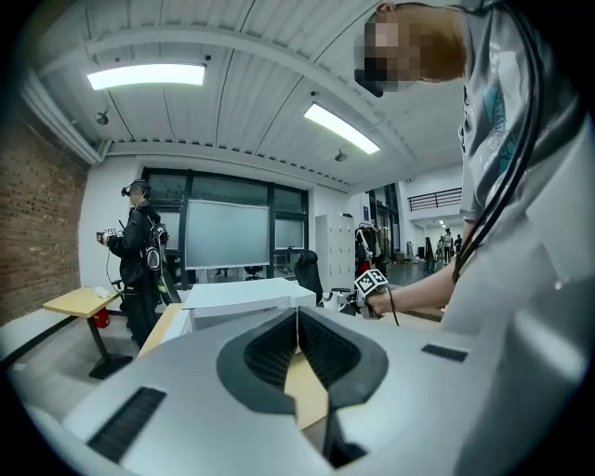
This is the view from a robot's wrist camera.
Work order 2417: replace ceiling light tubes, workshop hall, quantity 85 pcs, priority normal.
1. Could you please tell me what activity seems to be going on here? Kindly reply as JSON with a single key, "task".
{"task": "people wearing head-mounted gear appear to be using or testing handheld devices in an indoor workspace"}
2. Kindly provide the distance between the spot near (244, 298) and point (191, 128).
About 260 centimeters.
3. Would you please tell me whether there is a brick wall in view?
Yes, there is.
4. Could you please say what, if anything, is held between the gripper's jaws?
The gripper does not appear to be holding anything.
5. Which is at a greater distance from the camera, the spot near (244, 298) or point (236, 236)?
Point (236, 236).
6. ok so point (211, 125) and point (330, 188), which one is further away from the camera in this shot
Point (330, 188).
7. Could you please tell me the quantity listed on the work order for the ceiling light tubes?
85 pcs
